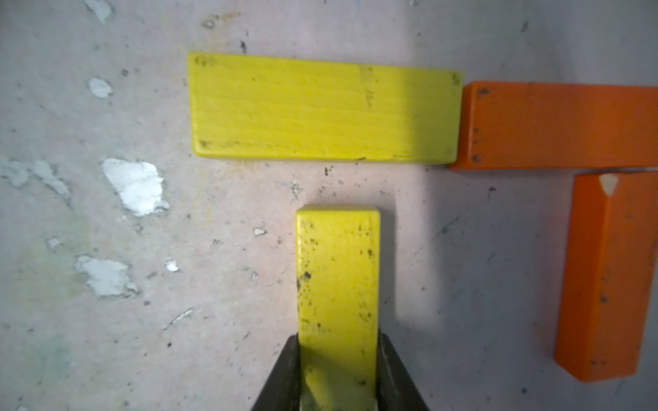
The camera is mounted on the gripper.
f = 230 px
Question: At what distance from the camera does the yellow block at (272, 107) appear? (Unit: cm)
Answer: 7.6 cm.

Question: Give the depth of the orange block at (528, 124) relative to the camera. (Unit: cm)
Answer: 8.6 cm.

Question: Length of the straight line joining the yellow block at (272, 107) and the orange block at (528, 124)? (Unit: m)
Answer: 0.093 m.

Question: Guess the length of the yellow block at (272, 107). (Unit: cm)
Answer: 9.0 cm.

